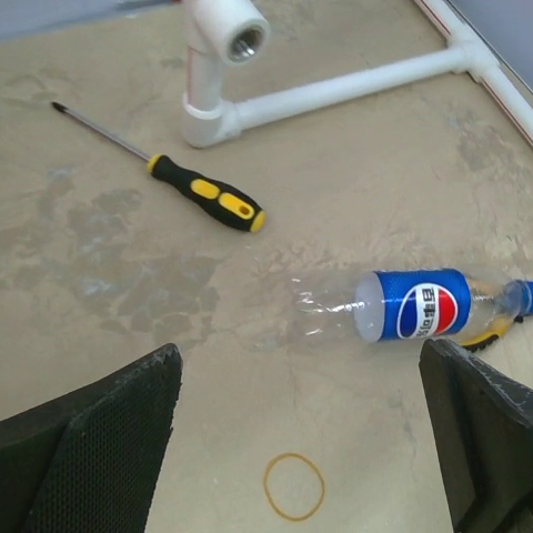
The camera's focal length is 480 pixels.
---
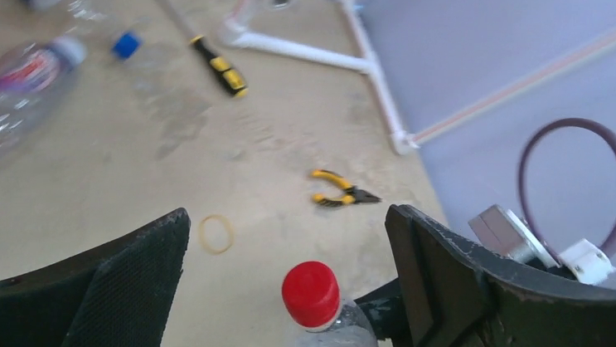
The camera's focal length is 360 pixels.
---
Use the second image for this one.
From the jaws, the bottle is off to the left as seen in the photo.
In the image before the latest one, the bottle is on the right.
